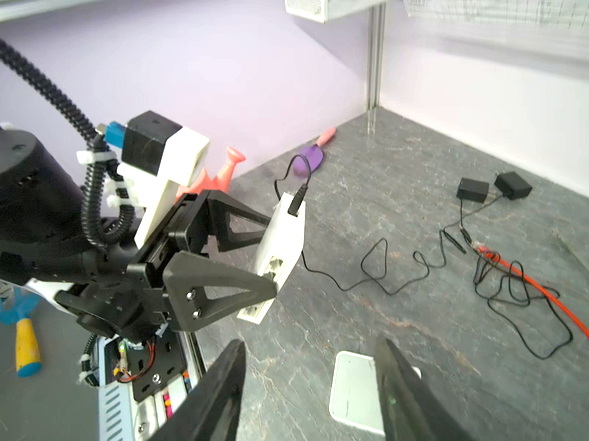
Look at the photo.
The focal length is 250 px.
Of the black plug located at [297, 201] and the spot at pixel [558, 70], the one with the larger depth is the spot at pixel [558, 70].
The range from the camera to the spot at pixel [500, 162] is 53 centimeters.
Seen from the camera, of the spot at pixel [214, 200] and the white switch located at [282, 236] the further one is the spot at pixel [214, 200].
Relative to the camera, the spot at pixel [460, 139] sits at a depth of 61 centimeters.
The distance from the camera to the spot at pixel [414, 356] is 33 centimeters.
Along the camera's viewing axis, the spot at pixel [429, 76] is 62 centimeters out.
